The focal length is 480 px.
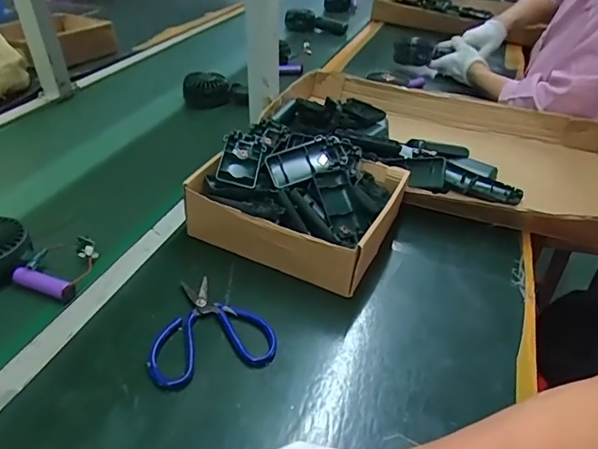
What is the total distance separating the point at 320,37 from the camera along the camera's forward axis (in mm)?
1390

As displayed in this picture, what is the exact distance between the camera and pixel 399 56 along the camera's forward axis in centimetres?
107.0

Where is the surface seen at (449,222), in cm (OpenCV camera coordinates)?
(19.9, -0.3, 63.4)

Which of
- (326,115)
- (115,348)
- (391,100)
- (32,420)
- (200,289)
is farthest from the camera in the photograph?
(391,100)

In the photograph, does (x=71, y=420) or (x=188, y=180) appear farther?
(x=188, y=180)

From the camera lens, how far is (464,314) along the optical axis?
1.622 feet

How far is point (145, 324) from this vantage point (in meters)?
0.45

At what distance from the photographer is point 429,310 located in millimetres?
497

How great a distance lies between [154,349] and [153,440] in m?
0.08

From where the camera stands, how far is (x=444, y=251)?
573 millimetres

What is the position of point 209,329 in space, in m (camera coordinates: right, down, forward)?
(-0.085, 0.100, 0.455)

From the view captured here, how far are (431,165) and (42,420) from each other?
490 mm

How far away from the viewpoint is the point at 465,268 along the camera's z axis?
21.42 inches

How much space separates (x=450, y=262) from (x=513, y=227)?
0.390 ft

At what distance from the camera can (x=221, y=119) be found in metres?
0.91

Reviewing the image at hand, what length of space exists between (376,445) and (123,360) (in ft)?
0.74

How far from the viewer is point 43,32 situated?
2.779ft

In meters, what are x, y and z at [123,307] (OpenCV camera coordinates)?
(-0.169, 0.080, 0.464)

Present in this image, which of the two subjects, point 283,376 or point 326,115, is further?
point 326,115

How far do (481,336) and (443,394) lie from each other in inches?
3.42

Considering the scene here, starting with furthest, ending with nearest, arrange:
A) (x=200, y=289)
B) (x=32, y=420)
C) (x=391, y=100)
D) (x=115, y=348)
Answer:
(x=391, y=100) → (x=200, y=289) → (x=115, y=348) → (x=32, y=420)

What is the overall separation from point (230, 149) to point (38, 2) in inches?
20.55

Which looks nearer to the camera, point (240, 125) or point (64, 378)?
point (64, 378)
